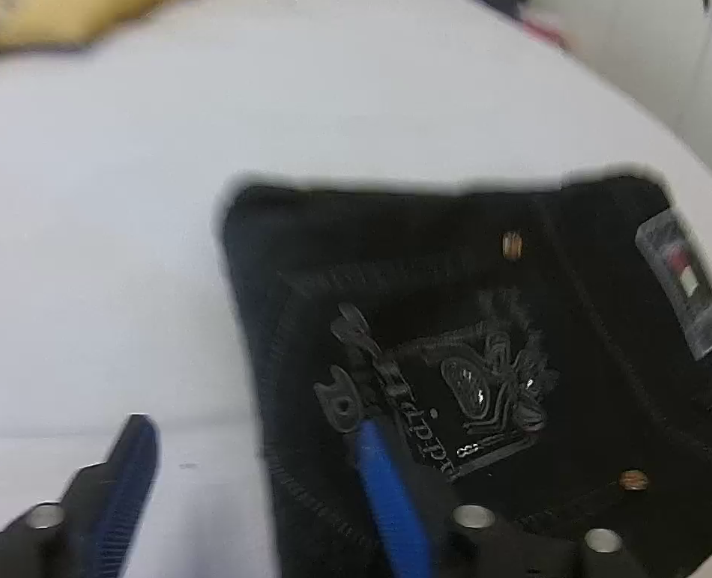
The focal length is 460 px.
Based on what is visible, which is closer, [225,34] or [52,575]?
[52,575]

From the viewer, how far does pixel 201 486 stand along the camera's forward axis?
149 mm

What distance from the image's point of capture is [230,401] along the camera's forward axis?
0.18 metres

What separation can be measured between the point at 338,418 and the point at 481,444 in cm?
4.7

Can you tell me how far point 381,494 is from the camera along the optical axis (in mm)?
99

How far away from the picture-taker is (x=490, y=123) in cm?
39.7

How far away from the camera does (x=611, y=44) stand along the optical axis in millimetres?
1331

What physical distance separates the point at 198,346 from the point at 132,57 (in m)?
0.47

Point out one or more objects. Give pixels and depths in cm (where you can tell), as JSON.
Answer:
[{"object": "bed", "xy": [9, 275], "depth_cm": 21.1}, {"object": "folded black pants", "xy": [459, 411]}]

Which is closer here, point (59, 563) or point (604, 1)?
point (59, 563)

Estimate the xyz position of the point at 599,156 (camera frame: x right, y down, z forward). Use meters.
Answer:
(0.232, -0.124, 0.386)

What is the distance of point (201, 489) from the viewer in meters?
0.15

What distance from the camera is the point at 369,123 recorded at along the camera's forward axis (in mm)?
366

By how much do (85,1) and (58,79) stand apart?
200 millimetres

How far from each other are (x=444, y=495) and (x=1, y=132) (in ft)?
1.58

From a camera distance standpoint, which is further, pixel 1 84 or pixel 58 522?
pixel 1 84

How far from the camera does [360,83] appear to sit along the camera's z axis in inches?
17.04

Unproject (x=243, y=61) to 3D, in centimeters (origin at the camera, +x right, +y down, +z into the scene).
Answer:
(-11.4, -25.7, 46.9)
